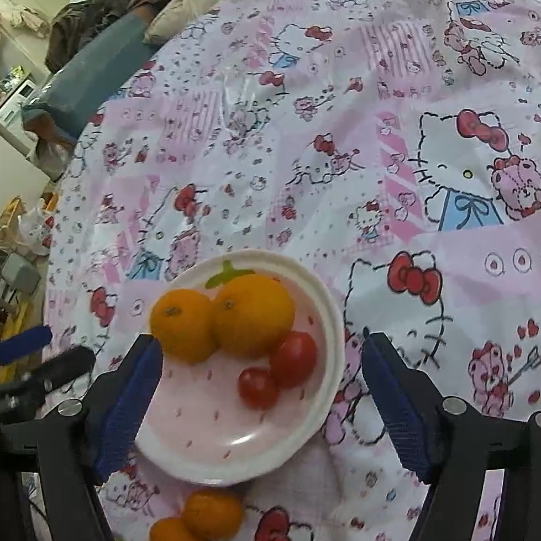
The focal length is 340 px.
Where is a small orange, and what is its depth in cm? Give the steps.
Position in the image: (181, 318)
Endpoints: (179, 288), (186, 362)
Size in the image = √((186 − 179)² + (362 − 288)²) = 74 px
Actual size ≈ 6.1 cm
Distance from the camera = focal length × actual size ÷ size in the image = 340 × 6.1 ÷ 74 = 28.0 cm
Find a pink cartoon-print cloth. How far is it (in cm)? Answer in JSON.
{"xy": [485, 151], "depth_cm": 23.2}
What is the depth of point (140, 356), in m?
0.098
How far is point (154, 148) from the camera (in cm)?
47.2
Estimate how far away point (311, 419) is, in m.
0.196
